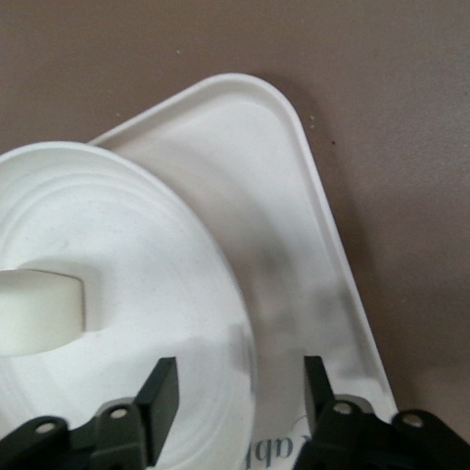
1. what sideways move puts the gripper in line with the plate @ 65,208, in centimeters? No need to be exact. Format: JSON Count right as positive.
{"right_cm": -9}
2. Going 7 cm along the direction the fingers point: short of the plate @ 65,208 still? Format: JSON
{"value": false}
